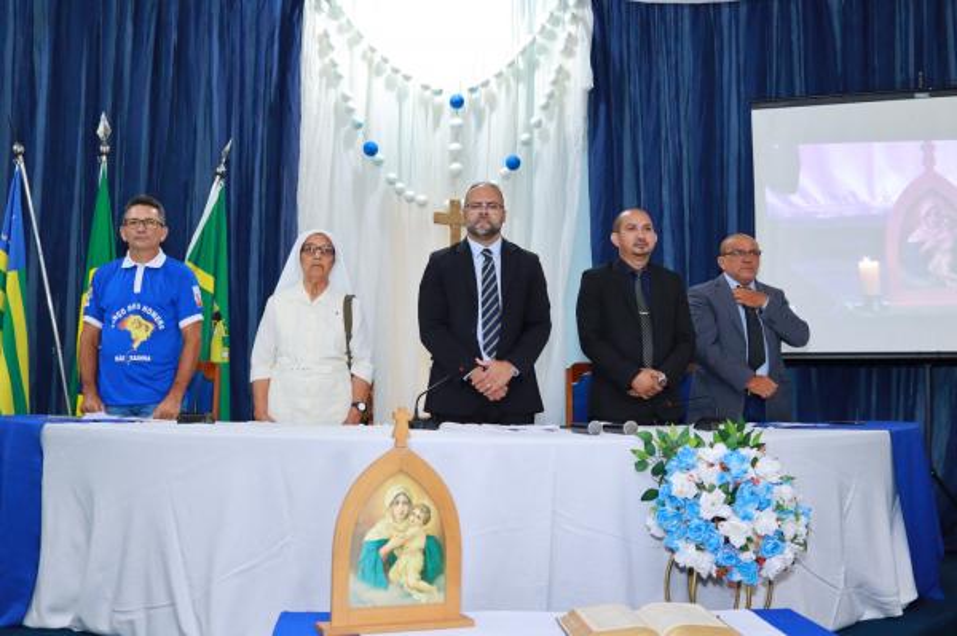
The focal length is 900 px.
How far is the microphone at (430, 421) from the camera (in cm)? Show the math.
Opposite edges: (457, 373), (409, 428)
Physical span across the line of sight ≈ 21.0 cm
Apparent span = sqrt((457 - 409)^2 + (428 - 373)^2) = 73 px
Depth = focal length * physical span / apparent span = 900 * 21.0 / 73 = 258.9 cm
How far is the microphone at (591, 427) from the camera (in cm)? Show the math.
Opposite edges: (570, 427), (612, 427)
Physical span across the line of sight ≈ 11.6 cm
Apparent span = 612 - 570 = 42 px
Depth = focal length * physical span / apparent span = 900 * 11.6 / 42 = 248.6 cm
